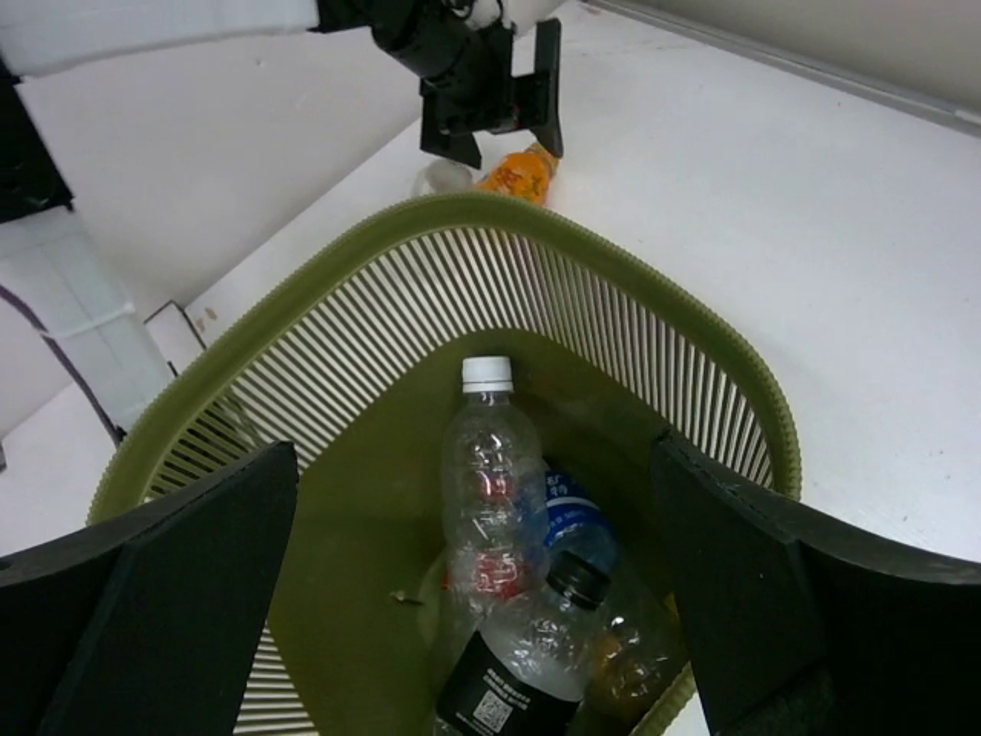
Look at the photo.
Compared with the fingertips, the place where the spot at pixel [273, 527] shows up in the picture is lower.
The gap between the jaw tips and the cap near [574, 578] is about 19 cm.
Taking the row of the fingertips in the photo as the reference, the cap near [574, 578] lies below it.
